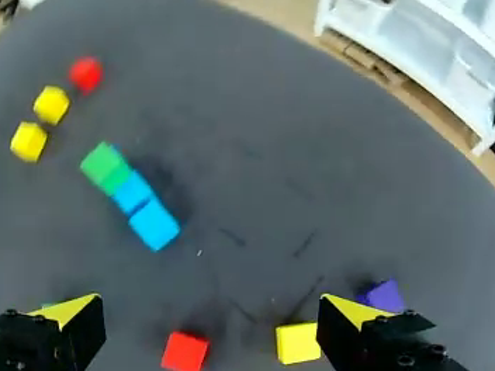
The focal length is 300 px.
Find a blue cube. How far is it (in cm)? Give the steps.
Pixel: (151, 222)
Edges: (141, 209), (168, 241)
Size in pixels = sqrt((168 - 141)^2 + (241 - 209)^2) = 42 px
Actual size ≈ 3.7 cm
Distance = focal length * actual size / size in pixels = 300 * 3.7 / 42 = 26.4 cm
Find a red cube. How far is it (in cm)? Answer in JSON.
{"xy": [186, 352], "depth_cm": 20.8}
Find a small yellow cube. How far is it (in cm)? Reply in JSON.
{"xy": [51, 106], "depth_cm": 32.5}
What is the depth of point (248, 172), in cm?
30.5
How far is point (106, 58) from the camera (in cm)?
39.1
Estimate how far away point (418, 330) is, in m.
0.06
